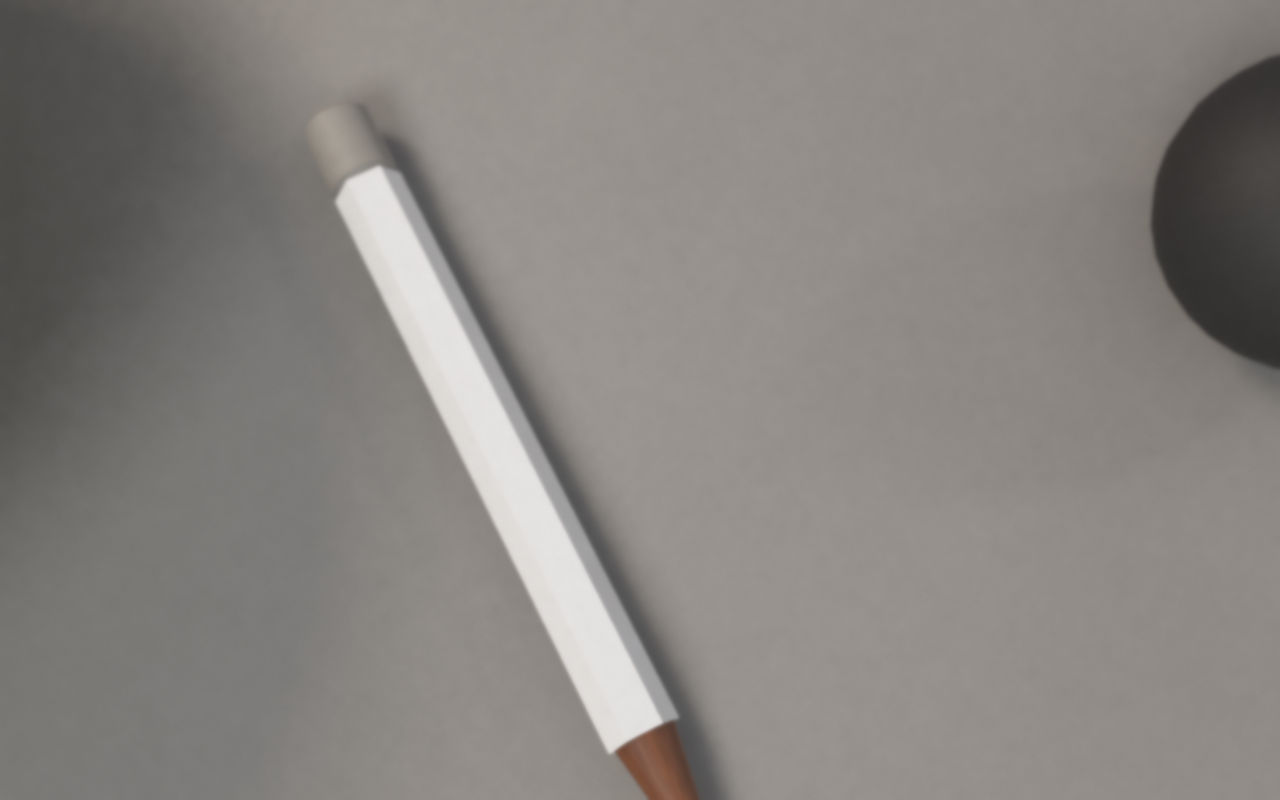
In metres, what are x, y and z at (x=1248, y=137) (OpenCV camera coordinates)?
(0.075, -0.032, 0.198)

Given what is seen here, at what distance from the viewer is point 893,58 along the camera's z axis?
24.2cm

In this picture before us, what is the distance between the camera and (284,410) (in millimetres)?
224

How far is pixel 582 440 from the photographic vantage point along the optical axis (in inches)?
8.79

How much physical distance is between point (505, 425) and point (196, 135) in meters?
0.068

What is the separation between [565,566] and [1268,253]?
96 mm

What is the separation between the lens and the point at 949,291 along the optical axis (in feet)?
0.757

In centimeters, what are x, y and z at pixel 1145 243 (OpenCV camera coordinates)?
(7.3, -2.3, 23.3)

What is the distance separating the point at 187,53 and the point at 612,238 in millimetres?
71

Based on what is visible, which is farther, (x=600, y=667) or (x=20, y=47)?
(x=20, y=47)

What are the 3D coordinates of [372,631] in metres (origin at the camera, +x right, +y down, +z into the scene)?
(-0.036, 0.031, 0.215)

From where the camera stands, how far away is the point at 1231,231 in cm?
19.9

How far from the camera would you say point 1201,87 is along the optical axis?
241 millimetres

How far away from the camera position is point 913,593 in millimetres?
217

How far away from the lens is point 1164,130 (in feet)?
0.784

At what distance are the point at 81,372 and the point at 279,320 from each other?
0.093 ft

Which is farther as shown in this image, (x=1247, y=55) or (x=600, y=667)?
(x=1247, y=55)

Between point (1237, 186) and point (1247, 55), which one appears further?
point (1247, 55)

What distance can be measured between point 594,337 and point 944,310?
0.050 m

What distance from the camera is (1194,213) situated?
0.203 metres
